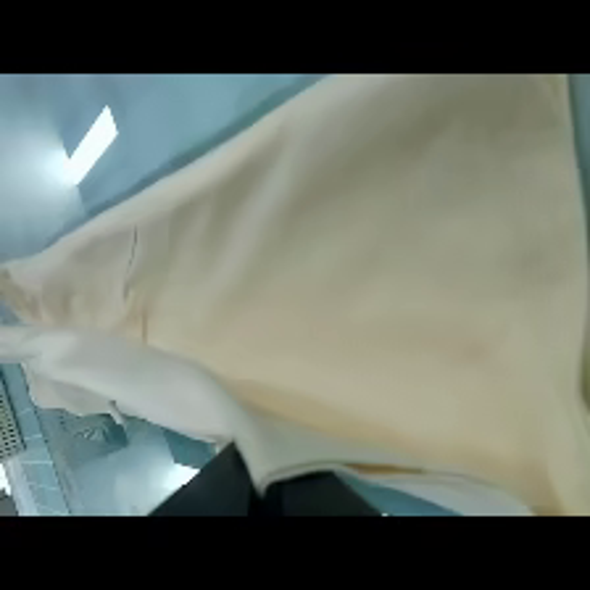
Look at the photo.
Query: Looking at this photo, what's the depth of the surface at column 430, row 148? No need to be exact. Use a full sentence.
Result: Seen from the camera, the surface at column 430, row 148 lies at a depth of 22 cm.
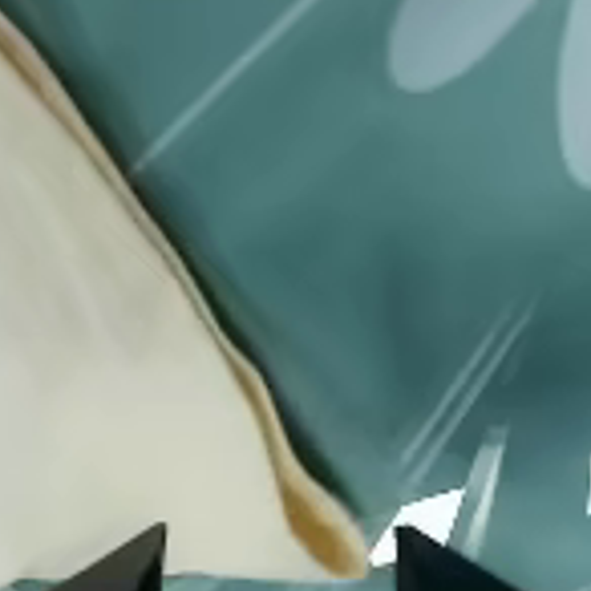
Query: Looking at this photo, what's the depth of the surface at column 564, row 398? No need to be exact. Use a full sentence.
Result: Seen from the camera, the surface at column 564, row 398 lies at a depth of 16 cm.
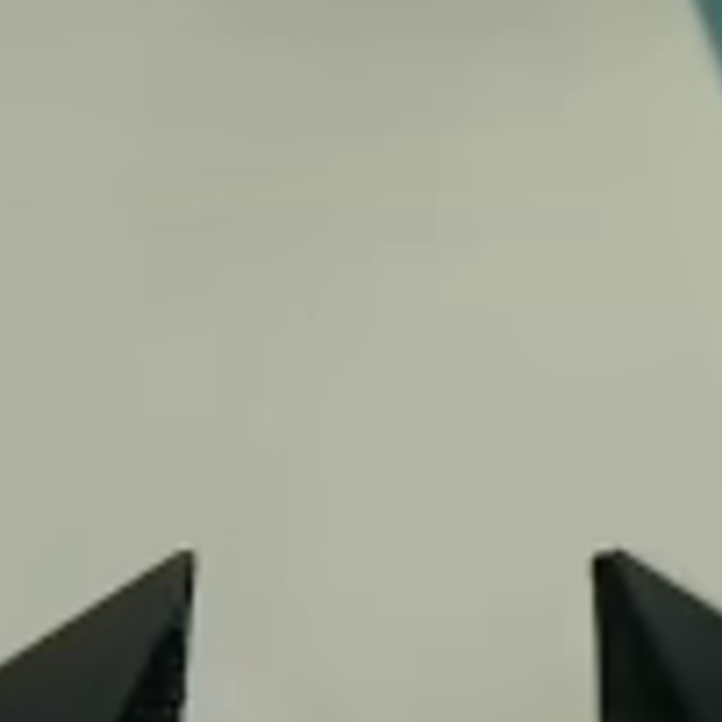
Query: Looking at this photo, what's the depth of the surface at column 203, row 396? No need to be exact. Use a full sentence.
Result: Seen from the camera, the surface at column 203, row 396 lies at a depth of 32 cm.
